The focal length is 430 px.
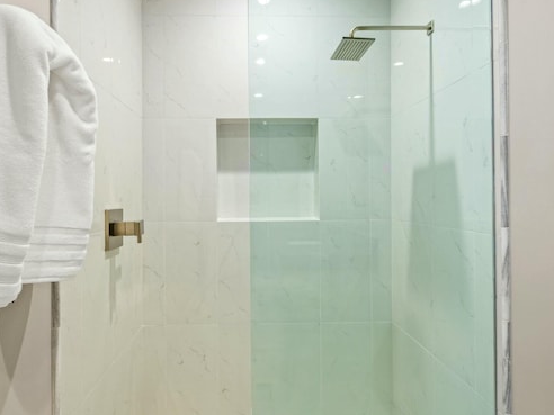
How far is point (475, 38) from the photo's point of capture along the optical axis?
1.19 metres

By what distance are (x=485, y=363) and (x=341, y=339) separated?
0.39m

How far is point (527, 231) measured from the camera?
1121 mm

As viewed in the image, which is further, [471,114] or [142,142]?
[142,142]

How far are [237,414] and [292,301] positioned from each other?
947 millimetres

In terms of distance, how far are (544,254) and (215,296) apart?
1264mm

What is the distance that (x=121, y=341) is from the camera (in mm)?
1559

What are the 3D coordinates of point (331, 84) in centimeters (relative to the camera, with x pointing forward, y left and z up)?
(119, -15, 34)

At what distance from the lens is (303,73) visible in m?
1.18

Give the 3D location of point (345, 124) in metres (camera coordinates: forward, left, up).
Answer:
(1.19, -0.19, 0.23)

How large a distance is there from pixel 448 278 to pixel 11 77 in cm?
113

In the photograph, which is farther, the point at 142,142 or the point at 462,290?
the point at 142,142

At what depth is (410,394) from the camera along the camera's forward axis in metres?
1.23

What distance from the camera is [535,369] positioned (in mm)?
1126

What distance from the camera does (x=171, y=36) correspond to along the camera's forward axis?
1.87 meters

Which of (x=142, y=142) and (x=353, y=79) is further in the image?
(x=142, y=142)

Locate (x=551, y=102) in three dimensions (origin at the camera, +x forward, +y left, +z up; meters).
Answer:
(1.08, -0.68, 0.26)

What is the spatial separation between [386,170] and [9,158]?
918 millimetres

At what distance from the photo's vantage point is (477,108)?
119 cm

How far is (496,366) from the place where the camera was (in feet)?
3.85

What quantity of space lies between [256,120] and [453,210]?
61 centimetres
